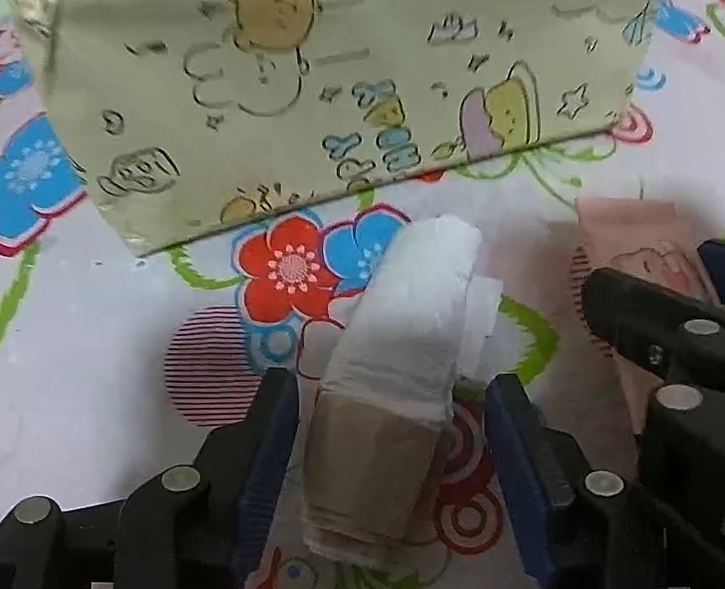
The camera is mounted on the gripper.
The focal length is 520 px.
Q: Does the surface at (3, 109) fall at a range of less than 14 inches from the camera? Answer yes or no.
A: yes
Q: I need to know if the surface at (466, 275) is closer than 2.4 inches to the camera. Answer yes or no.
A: no
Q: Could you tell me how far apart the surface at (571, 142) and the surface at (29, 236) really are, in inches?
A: I get 8.7 inches.
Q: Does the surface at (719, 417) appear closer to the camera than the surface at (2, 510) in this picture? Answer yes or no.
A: yes
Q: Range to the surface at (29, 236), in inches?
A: That's 6.8 inches.
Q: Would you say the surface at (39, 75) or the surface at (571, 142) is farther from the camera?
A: The surface at (571, 142), by depth.
